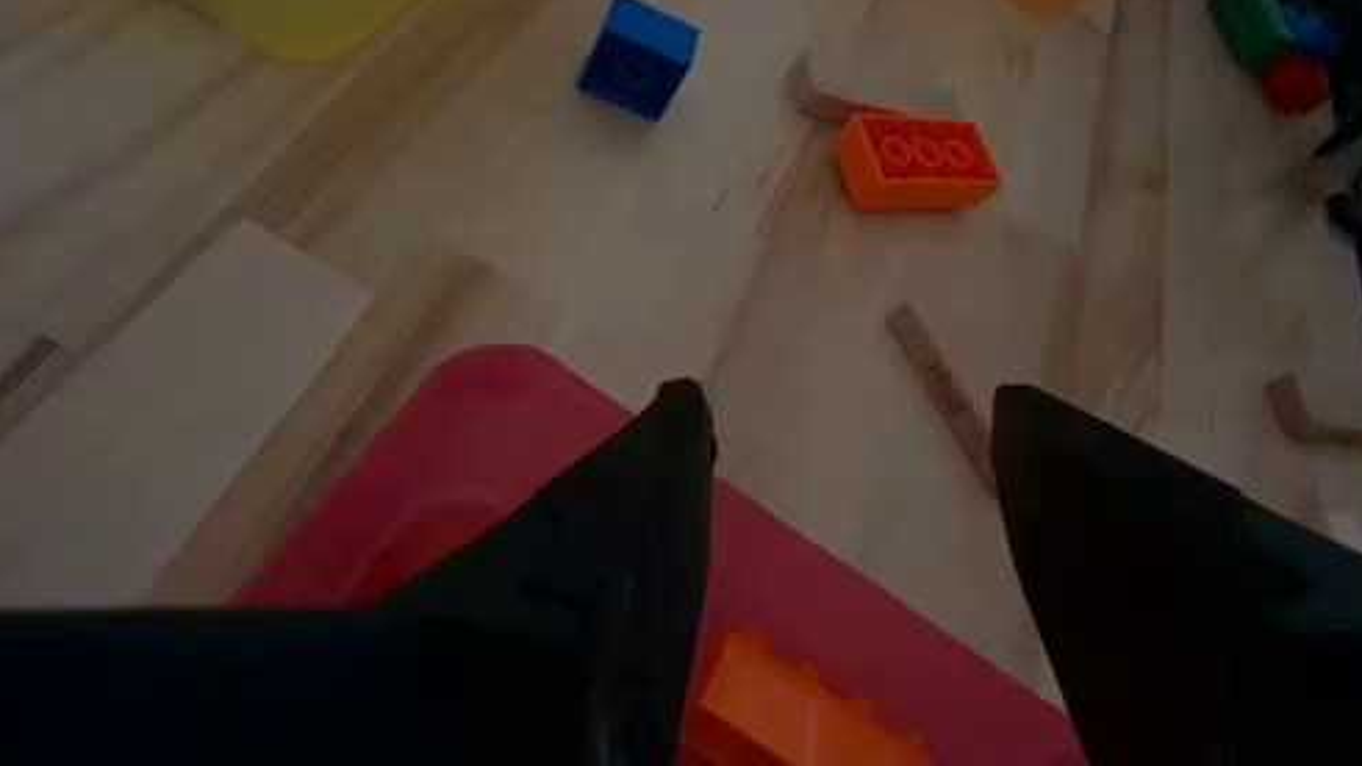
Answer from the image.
Operator: What width must the gripper clear to close on the orange brick seen at column 919, row 162? Report lengths in m. Tell me briefly.
Robot: Best guess: 0.04 metres.
Operator: Determine the physical width of the blue brick seen at column 636, row 59. Report lengths in m. Tell me briefly.
Robot: Best guess: 0.03 metres.
Operator: How far from the blue brick seen at column 636, row 59 is the orange brick seen at column 919, row 162? Report lengths in m. Answer in a sentence.
Robot: That's roughly 0.12 metres.
Operator: For the orange brick seen at column 919, row 162 and the blue brick seen at column 636, row 59, which is farther from the camera? Answer in a sentence.
Robot: My answer is the orange brick.
